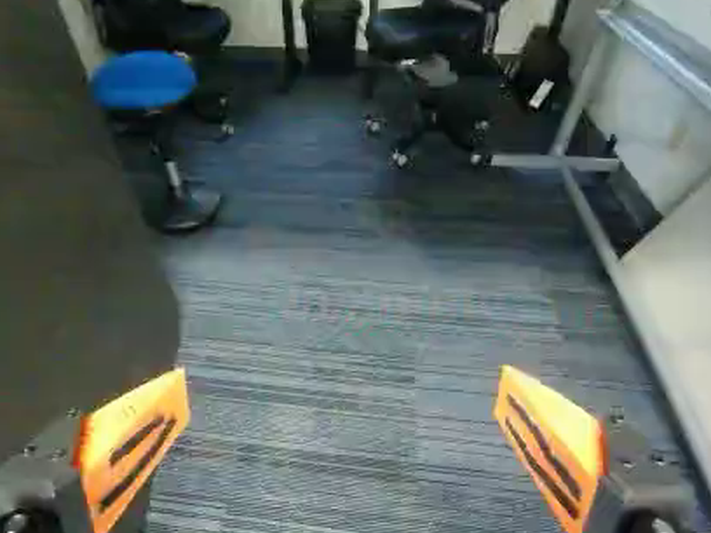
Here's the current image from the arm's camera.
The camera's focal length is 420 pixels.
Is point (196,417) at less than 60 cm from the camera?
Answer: No
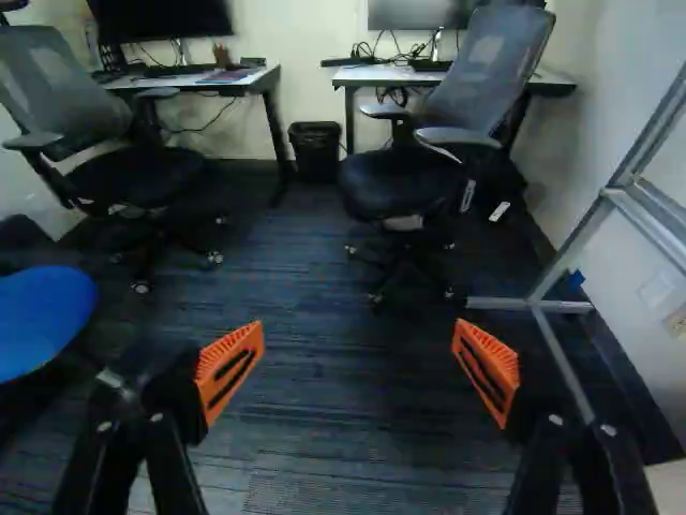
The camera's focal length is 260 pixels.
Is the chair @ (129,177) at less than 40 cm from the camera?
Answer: No
